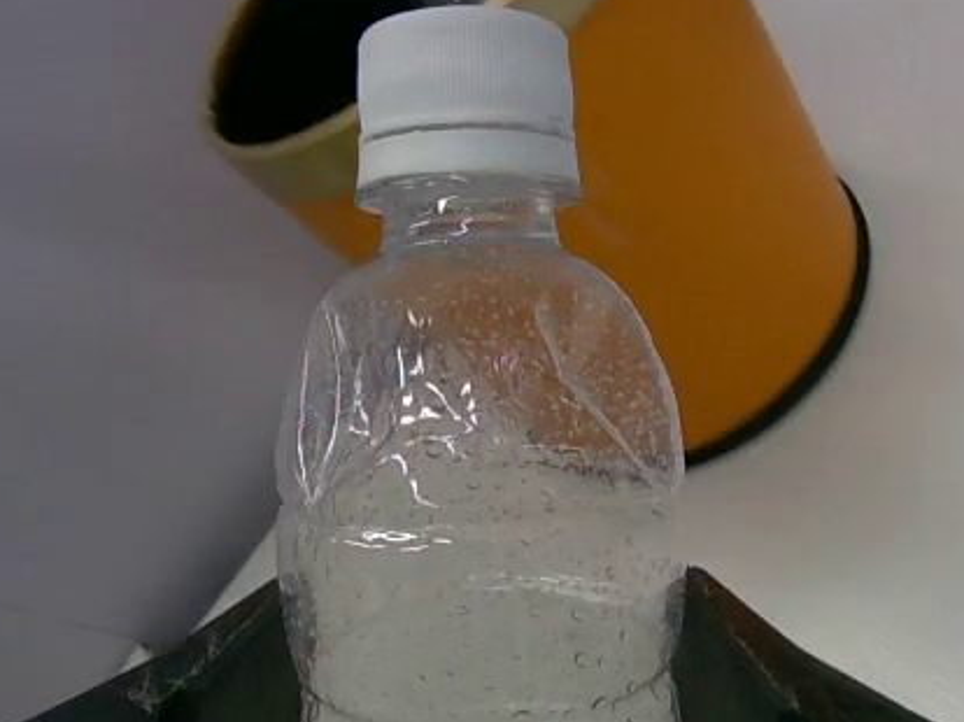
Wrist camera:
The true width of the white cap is 2.9 centimeters.
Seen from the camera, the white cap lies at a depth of 11.7 centimeters.
